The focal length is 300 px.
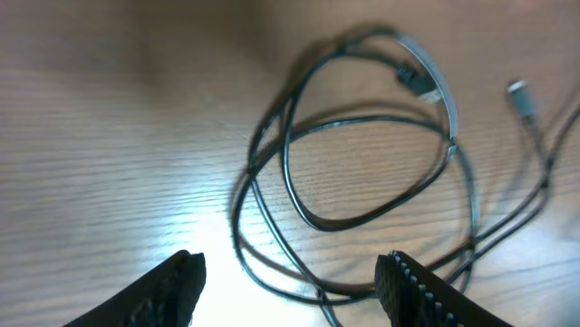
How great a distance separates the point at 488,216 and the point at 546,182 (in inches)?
2.85

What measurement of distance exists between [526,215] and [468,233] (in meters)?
0.071

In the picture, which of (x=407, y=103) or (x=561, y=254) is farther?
(x=561, y=254)

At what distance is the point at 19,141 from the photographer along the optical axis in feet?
0.461

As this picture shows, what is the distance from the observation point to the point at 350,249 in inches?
8.56

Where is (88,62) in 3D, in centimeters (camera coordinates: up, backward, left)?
(5.0, -14.2, 10.0)

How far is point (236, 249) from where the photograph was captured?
189 mm

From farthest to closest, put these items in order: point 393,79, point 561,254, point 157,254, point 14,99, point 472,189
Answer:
point 561,254 → point 472,189 → point 393,79 → point 157,254 → point 14,99

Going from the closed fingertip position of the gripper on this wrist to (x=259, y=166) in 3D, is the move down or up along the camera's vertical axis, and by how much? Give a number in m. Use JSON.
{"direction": "up", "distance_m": 0.032}

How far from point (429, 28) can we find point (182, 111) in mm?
170

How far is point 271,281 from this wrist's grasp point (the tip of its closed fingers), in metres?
0.117

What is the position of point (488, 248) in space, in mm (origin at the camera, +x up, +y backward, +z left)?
(-77, -267, -180)

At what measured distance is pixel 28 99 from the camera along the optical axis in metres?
0.138

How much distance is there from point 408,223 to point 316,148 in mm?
102

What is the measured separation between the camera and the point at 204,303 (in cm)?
19.0

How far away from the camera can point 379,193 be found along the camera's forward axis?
0.214 meters

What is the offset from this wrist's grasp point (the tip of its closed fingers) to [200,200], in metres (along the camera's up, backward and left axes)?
(0.012, -0.079, 0.053)

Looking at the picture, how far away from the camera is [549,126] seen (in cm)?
25.8

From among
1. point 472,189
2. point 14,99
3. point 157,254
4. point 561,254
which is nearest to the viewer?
point 14,99

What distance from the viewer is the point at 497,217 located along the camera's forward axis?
262mm

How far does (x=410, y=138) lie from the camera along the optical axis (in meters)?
0.213

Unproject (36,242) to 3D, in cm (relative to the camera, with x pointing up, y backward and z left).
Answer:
(-4.1, -15.2, 13.3)

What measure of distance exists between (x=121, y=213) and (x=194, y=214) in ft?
0.127

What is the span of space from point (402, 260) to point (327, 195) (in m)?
0.116

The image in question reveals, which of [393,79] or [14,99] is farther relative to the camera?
[393,79]

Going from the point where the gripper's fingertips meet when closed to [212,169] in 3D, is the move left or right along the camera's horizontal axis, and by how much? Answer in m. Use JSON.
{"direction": "left", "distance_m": 0.046}

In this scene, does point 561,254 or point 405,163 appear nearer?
point 405,163
